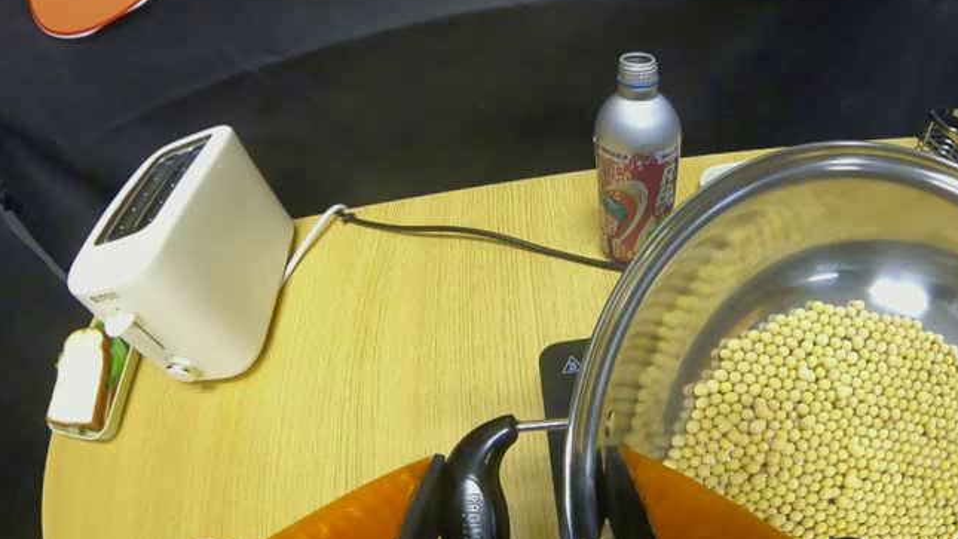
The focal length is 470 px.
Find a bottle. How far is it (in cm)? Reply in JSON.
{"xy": [639, 126], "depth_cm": 28.9}
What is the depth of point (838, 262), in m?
0.209
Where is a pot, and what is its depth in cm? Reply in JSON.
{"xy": [784, 245], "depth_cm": 20.4}
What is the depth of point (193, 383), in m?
0.335
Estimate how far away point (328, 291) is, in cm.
40.6
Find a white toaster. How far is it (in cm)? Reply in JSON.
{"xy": [177, 268], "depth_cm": 26.7}
